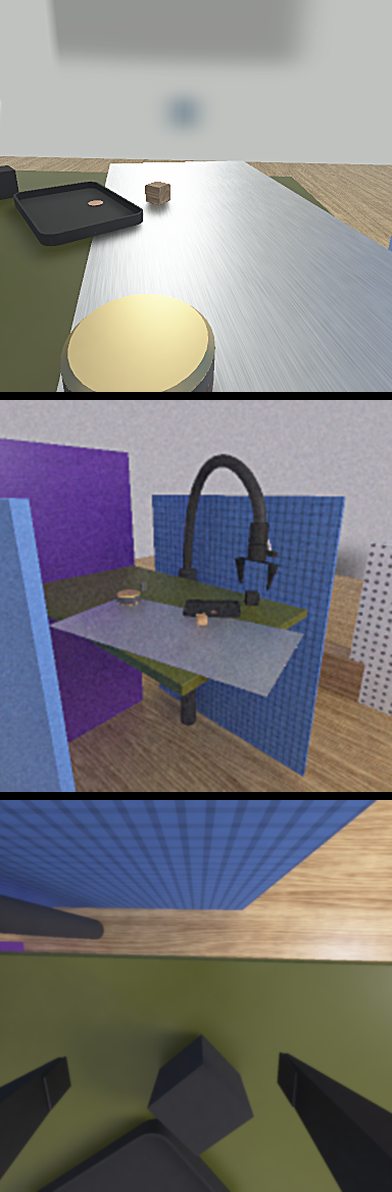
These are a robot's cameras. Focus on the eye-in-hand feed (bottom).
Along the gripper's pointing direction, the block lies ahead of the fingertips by 0.9 cm.
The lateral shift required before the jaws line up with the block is 1.5 cm right.
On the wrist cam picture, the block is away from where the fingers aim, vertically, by 2.3 cm down.
